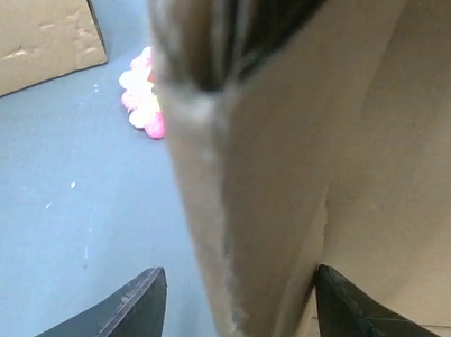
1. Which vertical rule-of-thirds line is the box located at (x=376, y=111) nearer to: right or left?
right
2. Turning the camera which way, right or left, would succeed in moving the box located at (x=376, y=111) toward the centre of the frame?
right
